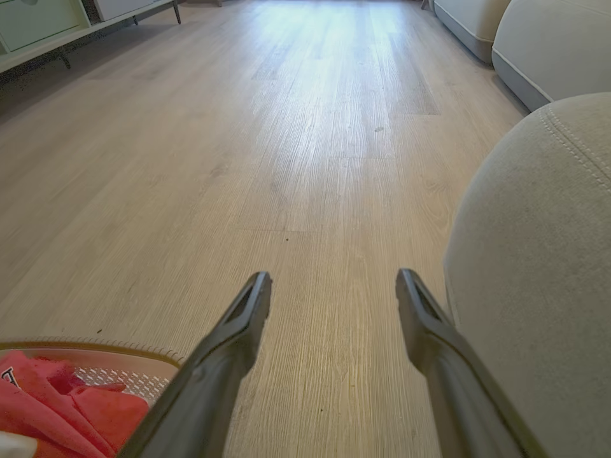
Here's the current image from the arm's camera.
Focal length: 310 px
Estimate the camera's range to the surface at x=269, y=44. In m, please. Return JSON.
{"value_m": 1.734}
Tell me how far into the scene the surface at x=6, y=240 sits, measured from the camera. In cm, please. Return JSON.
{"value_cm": 68.9}
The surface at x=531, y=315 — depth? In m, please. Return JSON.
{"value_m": 0.221}
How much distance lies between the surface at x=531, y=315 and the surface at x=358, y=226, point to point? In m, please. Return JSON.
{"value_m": 0.429}
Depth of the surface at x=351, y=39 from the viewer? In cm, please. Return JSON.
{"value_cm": 177.4}
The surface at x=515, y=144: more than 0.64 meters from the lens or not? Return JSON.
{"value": false}
